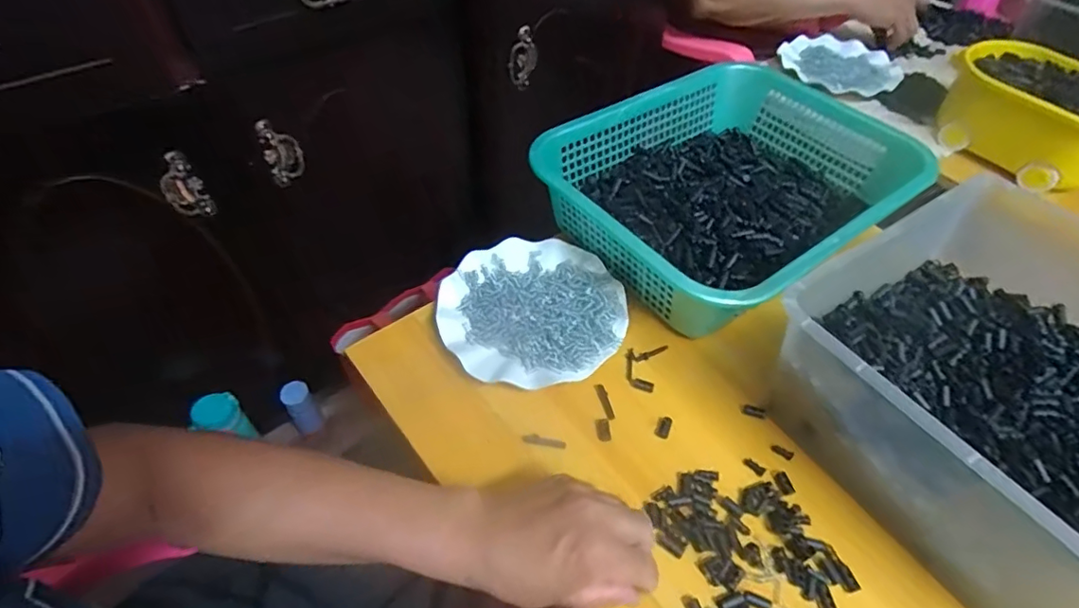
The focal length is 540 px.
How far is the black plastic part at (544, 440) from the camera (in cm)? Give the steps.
Edge pixels: (521, 437), (567, 445)
Real size ≈ 4.0 cm
Apparent size = sqrt((567 - 521)^2 + (445 - 437)^2) = 47 px
Distance from the camera = focal length * real size / apparent size = 540 * 4.0 / 47 = 46.0 cm
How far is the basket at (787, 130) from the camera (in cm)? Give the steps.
Edge pixels: (530, 148), (938, 173)
Real size ≈ 46.4 cm
Apparent size = sqrt((938 - 530)^2 + (173 - 148)^2) = 409 px
Distance from the camera = focal length * real size / apparent size = 540 * 46.4 / 409 = 61.3 cm
